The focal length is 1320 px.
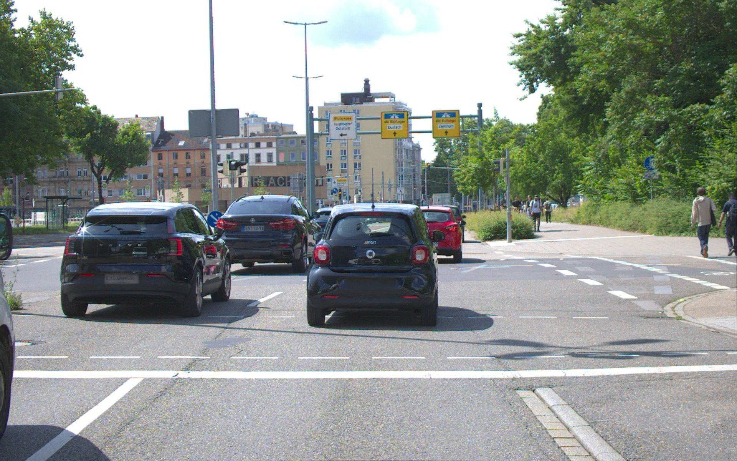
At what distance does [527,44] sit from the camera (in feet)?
237

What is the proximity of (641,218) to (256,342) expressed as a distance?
42.5 m

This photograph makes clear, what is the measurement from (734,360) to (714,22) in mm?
40676

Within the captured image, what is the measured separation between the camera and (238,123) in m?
45.6

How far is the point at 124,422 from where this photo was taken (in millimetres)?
9118

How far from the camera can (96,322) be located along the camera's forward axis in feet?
55.5

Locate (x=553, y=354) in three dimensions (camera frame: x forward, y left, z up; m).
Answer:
(13.55, -1.93, -1.31)

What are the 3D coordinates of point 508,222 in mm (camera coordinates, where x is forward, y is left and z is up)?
(52552, -5668, 140)

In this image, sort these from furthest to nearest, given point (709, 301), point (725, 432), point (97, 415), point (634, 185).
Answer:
point (634, 185), point (709, 301), point (97, 415), point (725, 432)

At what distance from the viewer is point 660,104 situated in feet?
187

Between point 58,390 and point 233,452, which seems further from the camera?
point 58,390

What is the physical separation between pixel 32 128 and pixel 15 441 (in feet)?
210

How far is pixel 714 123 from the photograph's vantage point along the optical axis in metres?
48.7

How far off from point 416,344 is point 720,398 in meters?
5.06

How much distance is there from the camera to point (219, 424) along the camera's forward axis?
9226 millimetres

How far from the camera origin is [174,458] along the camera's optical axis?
315 inches

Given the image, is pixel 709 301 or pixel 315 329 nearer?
pixel 315 329

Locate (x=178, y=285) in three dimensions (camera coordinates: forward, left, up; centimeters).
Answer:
(1685, 240, -76)

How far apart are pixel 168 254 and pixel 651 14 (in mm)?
38283

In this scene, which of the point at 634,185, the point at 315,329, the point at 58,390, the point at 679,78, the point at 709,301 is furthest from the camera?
the point at 634,185

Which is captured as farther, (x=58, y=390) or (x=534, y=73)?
(x=534, y=73)

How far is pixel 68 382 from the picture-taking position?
11394mm

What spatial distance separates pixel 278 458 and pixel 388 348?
20.5 feet
